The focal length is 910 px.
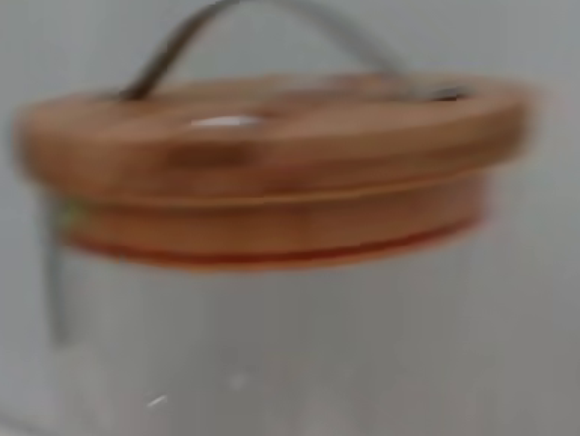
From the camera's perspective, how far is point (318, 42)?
0.50m

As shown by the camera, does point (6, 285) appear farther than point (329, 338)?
Yes

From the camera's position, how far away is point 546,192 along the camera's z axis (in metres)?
0.45

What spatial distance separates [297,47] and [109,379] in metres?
0.31

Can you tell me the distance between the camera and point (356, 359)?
1.687 ft

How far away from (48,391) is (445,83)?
43.5cm

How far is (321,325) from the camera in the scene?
52.3 centimetres

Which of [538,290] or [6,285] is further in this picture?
[6,285]

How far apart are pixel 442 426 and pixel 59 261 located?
320mm

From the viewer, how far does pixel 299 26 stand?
503 mm

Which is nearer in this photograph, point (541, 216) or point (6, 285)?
point (541, 216)

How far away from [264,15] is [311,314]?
0.563 feet

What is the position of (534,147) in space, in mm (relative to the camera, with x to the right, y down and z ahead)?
(118, -34, 445)

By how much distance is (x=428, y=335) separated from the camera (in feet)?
1.64

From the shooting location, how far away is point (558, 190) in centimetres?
44.5

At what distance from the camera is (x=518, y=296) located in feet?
1.55

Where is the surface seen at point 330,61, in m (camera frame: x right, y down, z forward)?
(0.022, -0.085, 0.497)

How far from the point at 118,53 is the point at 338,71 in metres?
0.17

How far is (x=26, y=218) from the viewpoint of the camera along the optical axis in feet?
2.27

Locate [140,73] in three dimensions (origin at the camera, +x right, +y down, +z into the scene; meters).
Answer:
(-0.094, -0.091, 0.571)

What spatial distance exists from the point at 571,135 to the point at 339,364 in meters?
0.18
